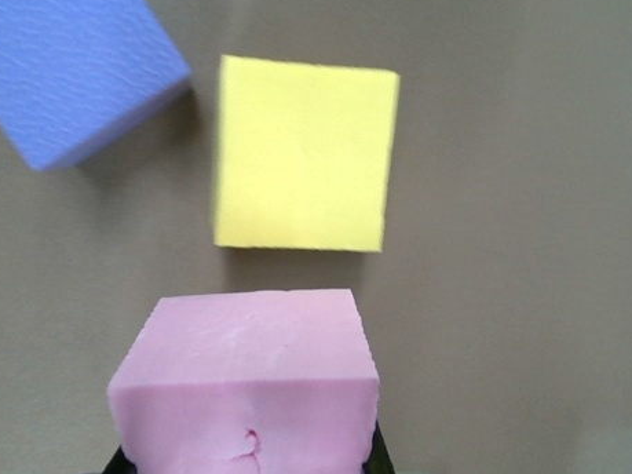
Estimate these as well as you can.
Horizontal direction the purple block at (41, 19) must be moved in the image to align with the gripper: right.
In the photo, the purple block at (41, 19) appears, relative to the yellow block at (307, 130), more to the left.
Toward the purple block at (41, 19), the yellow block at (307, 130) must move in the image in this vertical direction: up.
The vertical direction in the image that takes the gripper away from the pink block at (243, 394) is down.
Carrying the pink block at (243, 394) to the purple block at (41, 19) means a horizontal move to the left in the frame.
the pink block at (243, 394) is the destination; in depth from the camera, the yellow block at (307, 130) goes closer
